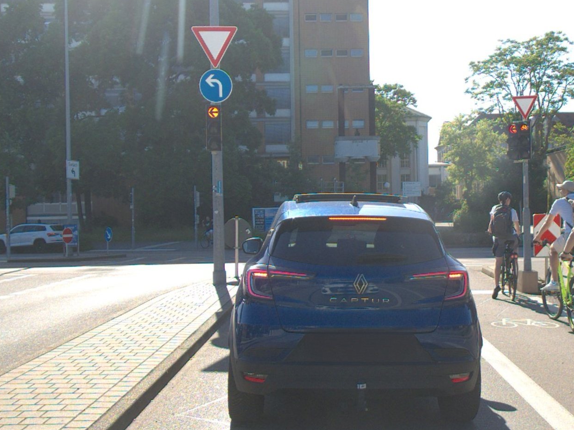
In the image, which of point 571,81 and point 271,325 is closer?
point 271,325

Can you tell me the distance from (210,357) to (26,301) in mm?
7144

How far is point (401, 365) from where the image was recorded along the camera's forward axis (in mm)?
4787

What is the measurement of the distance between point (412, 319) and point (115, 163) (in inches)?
1862

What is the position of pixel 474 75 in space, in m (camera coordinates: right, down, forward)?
(17.40, -12.42, 68.27)

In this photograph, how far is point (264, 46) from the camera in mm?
55594

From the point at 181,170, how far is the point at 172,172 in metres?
0.63

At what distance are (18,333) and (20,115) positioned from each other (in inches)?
1758

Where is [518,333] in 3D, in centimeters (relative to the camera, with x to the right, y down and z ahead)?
(285, 140, 906)

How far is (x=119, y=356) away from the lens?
23.9ft

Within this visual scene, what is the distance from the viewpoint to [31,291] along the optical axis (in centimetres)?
1561

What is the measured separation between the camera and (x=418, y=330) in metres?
4.79

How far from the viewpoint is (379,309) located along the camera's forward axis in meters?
4.83

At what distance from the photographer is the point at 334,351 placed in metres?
4.84

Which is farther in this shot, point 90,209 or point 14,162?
point 90,209

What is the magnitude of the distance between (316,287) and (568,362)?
3676 millimetres

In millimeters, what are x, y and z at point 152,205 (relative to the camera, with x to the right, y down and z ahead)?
(-9184, -602, 52251)

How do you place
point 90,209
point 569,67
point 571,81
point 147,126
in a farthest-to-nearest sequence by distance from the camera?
point 571,81 → point 569,67 → point 90,209 → point 147,126

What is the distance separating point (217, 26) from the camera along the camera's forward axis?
1409 cm

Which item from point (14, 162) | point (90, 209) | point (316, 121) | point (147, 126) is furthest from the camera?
point (316, 121)

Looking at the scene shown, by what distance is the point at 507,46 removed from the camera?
6534 cm

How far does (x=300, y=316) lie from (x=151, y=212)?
4851cm

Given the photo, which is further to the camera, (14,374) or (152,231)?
(152,231)
